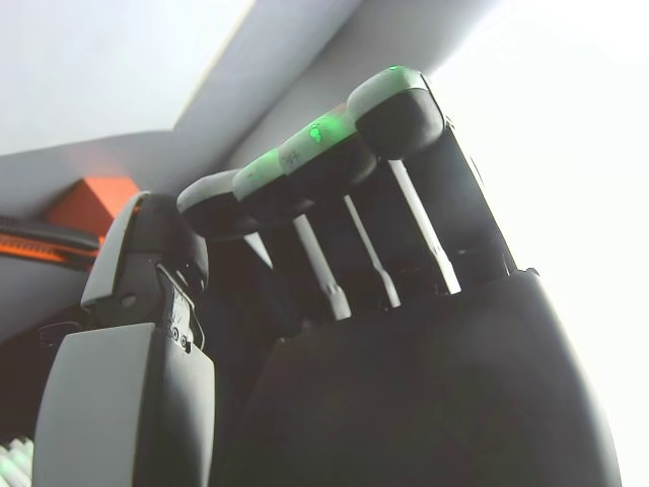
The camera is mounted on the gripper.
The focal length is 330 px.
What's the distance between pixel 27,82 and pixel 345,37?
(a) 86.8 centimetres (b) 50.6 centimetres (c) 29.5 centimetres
(c) 29.5 centimetres

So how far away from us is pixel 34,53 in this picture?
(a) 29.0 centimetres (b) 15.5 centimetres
(b) 15.5 centimetres

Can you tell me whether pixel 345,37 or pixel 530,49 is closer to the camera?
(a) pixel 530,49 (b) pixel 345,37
(a) pixel 530,49

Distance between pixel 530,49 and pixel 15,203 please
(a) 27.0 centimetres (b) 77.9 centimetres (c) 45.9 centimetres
(c) 45.9 centimetres

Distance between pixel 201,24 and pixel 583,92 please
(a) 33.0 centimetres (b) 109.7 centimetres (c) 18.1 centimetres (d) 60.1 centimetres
(a) 33.0 centimetres

